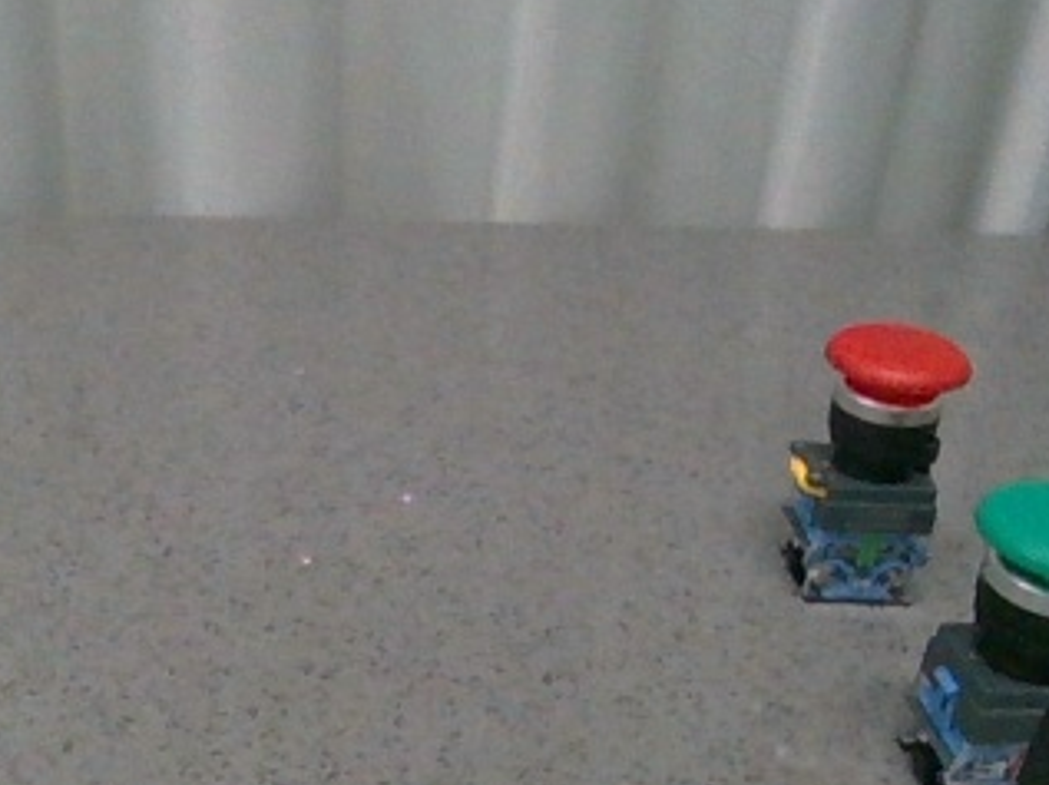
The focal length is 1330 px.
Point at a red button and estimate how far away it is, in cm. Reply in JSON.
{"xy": [901, 366], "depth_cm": 35.1}
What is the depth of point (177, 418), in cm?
48.8
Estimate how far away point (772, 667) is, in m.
0.358
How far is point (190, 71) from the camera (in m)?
0.655
